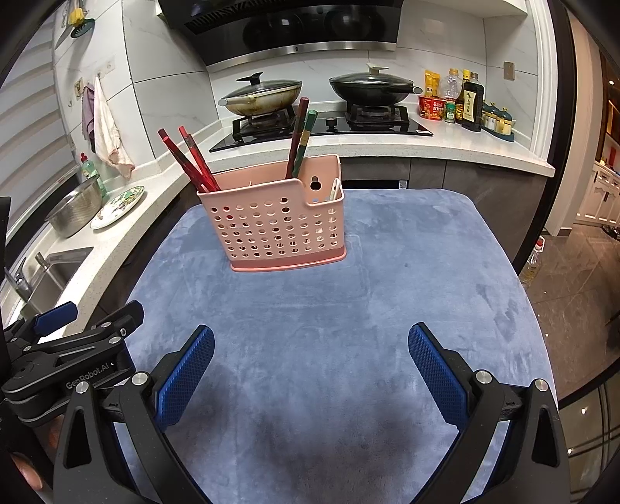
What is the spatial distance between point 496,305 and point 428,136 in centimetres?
60.1

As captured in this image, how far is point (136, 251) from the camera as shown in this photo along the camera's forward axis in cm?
45.1

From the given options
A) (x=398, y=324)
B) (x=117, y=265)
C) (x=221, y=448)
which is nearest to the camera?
(x=221, y=448)

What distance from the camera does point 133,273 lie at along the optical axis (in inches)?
17.39

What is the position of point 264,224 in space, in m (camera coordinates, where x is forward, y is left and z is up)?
(0.306, 0.061, 0.047)

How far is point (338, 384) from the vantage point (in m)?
0.235

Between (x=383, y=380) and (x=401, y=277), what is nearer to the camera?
(x=383, y=380)

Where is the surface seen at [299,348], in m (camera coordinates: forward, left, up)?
(0.270, 0.014, -0.104)

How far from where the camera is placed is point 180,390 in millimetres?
66

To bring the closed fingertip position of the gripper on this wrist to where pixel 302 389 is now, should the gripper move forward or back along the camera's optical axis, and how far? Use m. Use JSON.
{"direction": "forward", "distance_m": 0.105}

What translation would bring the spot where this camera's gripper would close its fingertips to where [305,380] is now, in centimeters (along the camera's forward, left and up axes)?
(11.2, 0.8, -9.6)

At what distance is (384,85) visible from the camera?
23.84 inches

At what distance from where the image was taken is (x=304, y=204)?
288 millimetres

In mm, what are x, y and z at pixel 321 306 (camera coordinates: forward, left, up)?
(309, -13, -60)

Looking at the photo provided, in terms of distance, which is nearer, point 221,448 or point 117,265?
point 221,448

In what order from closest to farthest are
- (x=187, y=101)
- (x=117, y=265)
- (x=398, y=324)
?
(x=398, y=324), (x=117, y=265), (x=187, y=101)

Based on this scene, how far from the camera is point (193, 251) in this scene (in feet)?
1.390

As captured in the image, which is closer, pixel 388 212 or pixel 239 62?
pixel 388 212

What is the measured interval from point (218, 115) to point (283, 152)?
0.750 meters

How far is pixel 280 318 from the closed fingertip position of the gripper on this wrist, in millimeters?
183

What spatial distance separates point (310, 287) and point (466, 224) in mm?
321

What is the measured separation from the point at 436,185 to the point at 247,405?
0.755m

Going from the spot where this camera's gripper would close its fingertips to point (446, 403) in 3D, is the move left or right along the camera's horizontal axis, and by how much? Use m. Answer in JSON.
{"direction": "right", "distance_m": 0.046}

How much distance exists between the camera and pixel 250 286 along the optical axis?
34.9 cm

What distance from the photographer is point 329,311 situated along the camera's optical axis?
0.992ft

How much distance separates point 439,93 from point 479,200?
0.632 m

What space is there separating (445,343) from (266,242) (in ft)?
0.881
